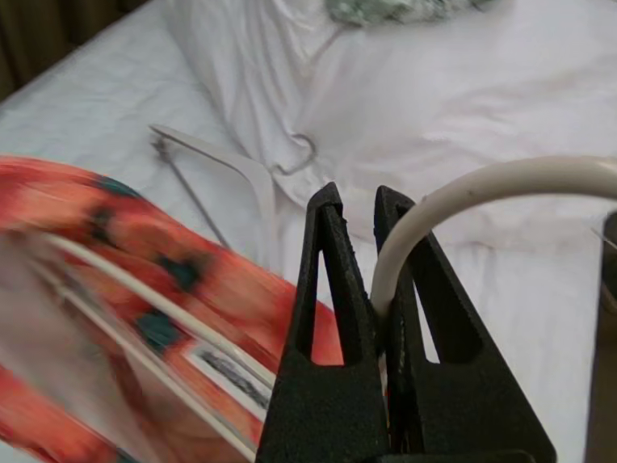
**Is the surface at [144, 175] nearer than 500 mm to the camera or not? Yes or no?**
no

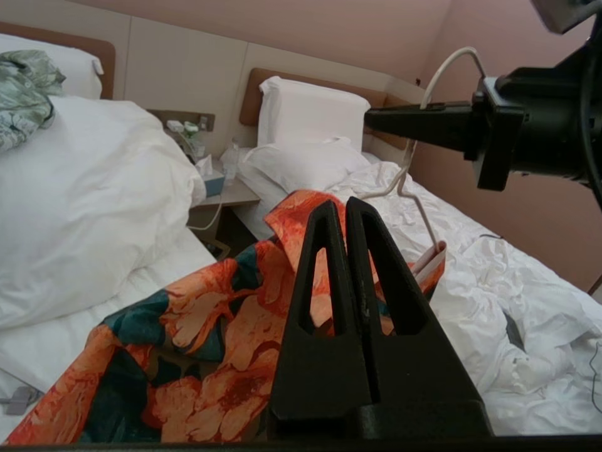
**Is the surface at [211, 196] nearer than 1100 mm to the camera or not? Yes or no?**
no

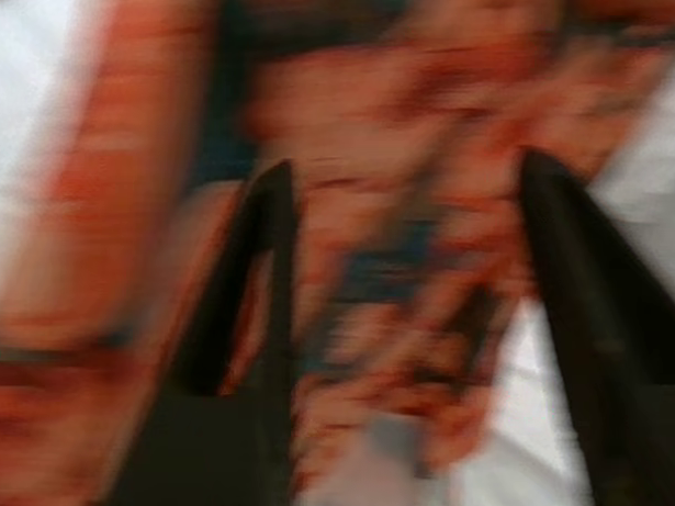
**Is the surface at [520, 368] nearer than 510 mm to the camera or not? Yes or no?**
no

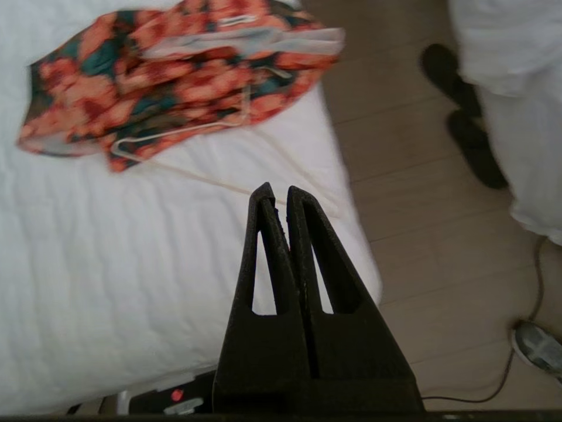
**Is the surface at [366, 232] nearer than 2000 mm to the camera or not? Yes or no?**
yes

